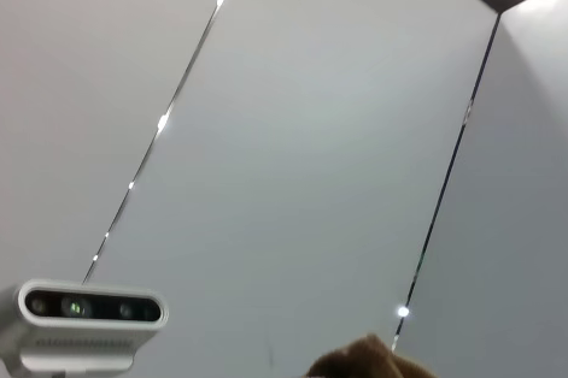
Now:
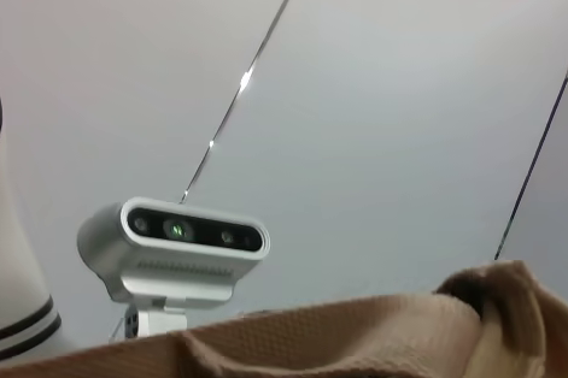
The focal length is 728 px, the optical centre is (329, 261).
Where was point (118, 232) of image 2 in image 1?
[16, 315]
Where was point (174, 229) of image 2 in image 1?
[72, 307]
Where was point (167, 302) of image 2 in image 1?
[66, 376]
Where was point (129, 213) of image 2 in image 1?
[27, 296]
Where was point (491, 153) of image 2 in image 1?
[397, 197]
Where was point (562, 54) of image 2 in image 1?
[458, 103]
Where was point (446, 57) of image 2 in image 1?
[350, 108]
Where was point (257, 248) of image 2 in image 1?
[156, 319]
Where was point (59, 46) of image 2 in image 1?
out of view
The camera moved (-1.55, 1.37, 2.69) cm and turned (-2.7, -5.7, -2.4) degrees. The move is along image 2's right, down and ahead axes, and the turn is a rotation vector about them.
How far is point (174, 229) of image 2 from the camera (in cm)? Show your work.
Match in image 1: (72, 307)
Lens distortion: small
Corrected for the turn = (72, 307) rotated by (2.7, 5.7, 2.4) degrees = (150, 263)
Disparity in y = 263 - 229 = 34 px
Pixels from centre = 263 - 261 = 2 px
Depth = (focal length * move down - pixels from centre * move ahead) / disparity = (728 * 1.37 - 2 * 2.69) / 34 = (997.36 - 5.38) / 34 = 991.98 / 34 = 29.2 cm
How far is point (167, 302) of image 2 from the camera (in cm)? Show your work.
Match in image 1: (66, 376)
Lens distortion: small
Corrected for the turn = (66, 376) rotated by (2.7, 5.7, 2.4) degrees = (143, 329)
Disparity in y = 329 - 302 = 27 px
Pixels from centre = 329 - 261 = 68 px
Depth = (focal length * move down - pixels from centre * move ahead) / disparity = (728 * 1.37 - 68 * 2.69) / 27 = (997.36 - 182.92) / 27 = 814.44 / 27 = 30.2 cm
